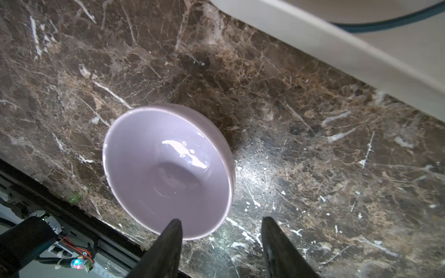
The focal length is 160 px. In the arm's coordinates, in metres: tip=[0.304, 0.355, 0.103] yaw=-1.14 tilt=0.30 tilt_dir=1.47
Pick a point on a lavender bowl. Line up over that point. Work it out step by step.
Lavender bowl: at (165, 168)
Spot straight below the gripper: (229, 200)
Offset right in the picture ≈ -0.082 m
Offset up in the picture ≈ -0.009 m (measured parallel to the ground, though from here the point appears above the landing spot)
Picture right, in the arm's axes = (cos(yaw), sin(yaw)) = (cos(-1.14), sin(-1.14)) = (0.418, -0.909)
Picture up, in the arm's axes = (-sin(yaw), cos(yaw)) = (0.909, 0.418)
Move = offset right × picture right + offset up × picture up = -0.082 × (0.418, -0.909) + (-0.009) × (0.909, 0.418) = (-0.042, 0.071) m
New position = tip + move = (0.304, 0.355) + (-0.042, 0.071) = (0.262, 0.426) m
Distance to move = √((-0.042)² + 0.071²) = 0.082 m
Already lined up (within 0.02 m)? 0.082 ≥ 0.02, so no
